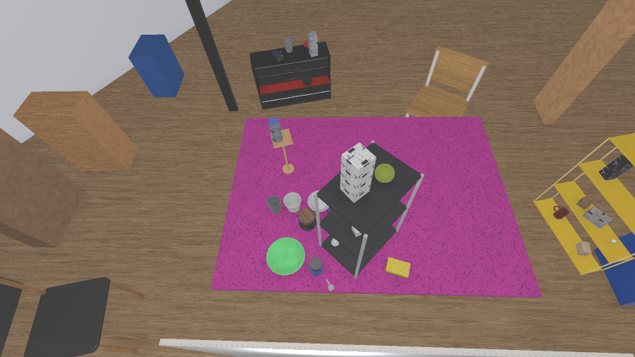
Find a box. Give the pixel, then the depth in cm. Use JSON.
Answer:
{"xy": [356, 171], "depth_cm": 89.9}

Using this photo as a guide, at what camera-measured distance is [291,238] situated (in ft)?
4.955

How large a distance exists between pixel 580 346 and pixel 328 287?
194.9 cm

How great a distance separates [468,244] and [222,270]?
1216 mm

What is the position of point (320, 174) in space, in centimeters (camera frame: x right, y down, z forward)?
(1.8, -2.2, 175.4)

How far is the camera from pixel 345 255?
1.485 metres

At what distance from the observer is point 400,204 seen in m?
1.335

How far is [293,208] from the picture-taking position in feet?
5.147

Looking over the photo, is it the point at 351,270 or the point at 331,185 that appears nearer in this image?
the point at 331,185

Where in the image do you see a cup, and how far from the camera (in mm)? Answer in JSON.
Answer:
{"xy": [274, 202], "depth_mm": 1630}

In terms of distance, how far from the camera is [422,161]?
69.88 inches

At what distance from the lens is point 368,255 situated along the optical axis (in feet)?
4.856

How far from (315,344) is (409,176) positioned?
666mm

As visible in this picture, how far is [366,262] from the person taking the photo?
146.2 cm

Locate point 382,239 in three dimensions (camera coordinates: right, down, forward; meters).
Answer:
(0.324, 0.306, 1.519)

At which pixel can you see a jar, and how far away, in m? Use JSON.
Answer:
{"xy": [315, 266], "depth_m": 1.356}

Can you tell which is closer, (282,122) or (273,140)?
(273,140)

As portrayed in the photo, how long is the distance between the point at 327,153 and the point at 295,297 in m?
1.171

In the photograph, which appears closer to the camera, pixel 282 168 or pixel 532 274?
pixel 532 274

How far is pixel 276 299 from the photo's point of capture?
2297mm

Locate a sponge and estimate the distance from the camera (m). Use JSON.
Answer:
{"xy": [397, 268], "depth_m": 1.421}
